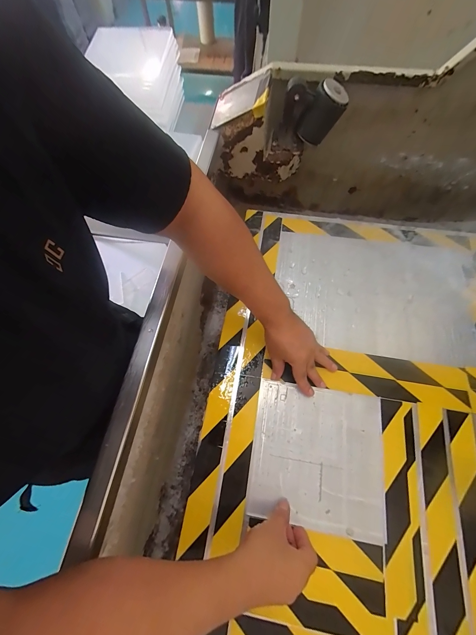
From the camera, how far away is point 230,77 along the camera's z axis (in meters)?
1.689

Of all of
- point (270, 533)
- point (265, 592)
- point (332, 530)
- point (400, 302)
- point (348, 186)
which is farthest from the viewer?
point (348, 186)

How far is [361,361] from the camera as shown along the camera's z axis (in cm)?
46.5

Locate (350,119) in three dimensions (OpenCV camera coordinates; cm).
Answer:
(25.1, -44.2, 57.0)

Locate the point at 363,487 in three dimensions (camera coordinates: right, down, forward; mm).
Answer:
(192, 260, 391)

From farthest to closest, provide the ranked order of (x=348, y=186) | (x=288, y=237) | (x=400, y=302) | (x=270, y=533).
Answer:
1. (x=348, y=186)
2. (x=288, y=237)
3. (x=400, y=302)
4. (x=270, y=533)

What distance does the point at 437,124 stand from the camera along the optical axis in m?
0.562

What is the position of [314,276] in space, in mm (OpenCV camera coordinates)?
(161, -87, 539)

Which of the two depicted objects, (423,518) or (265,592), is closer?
(265,592)

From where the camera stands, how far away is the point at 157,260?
4.435ft

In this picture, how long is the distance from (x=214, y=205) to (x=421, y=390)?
1.497 feet

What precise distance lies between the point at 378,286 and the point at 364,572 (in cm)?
46.8

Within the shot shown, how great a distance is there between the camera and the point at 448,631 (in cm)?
33.2

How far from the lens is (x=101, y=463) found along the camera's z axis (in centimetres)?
30.9

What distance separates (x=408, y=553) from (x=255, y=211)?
0.666m

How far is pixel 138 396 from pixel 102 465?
86mm

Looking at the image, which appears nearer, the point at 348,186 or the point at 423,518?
the point at 423,518

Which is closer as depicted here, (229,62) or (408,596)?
(408,596)

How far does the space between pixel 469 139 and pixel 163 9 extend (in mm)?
2315

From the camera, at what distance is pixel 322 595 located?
34.8cm

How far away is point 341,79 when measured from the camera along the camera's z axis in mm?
500

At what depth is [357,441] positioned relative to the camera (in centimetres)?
41.6

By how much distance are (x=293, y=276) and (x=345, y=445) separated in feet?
1.064
